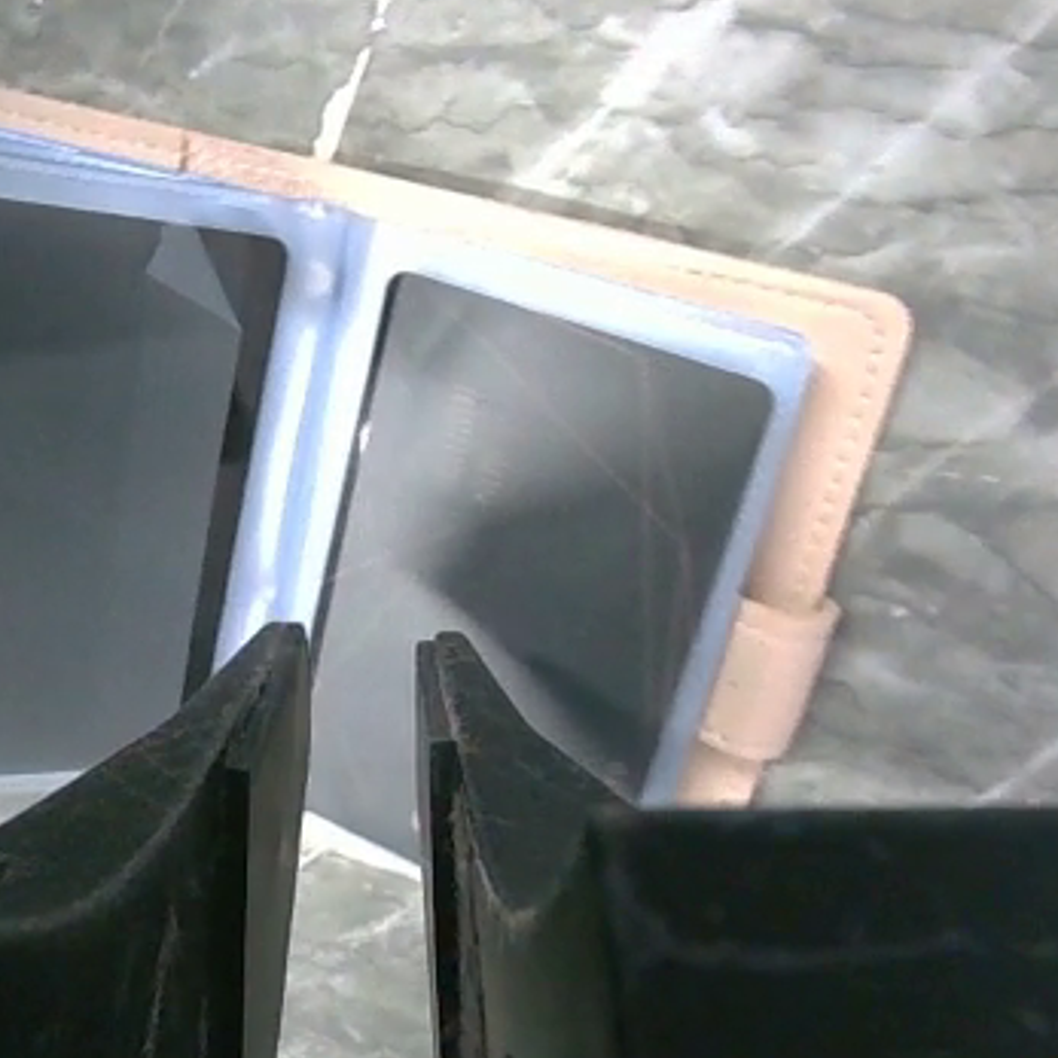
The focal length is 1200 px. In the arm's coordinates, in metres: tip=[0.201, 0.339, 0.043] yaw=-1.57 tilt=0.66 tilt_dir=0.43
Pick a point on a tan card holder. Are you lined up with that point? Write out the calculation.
Tan card holder: pixel (855, 327)
Going straight down, the gripper lands at: (445, 573)
Offset right in the picture ≈ 0.052 m
Offset up in the picture ≈ 0.038 m
Picture right, in the arm's axes = (cos(yaw), sin(yaw)) = (cos(-1.57), sin(-1.57)) = (0.001, -1.000)
Picture up, in the arm's axes = (-sin(yaw), cos(yaw)) = (1.000, 0.001)
Move = offset right × picture right + offset up × picture up = 0.052 × (0.001, -1.000) + 0.038 × (1.000, 0.001) = (0.038, -0.052) m
Target = tip + move = (0.201, 0.339) + (0.038, -0.052) = (0.239, 0.287) m
Distance to move = √(0.038² + (-0.052)²) = 0.064 m
Lined up (within 0.02 m)? 0.064 ≥ 0.02, so no
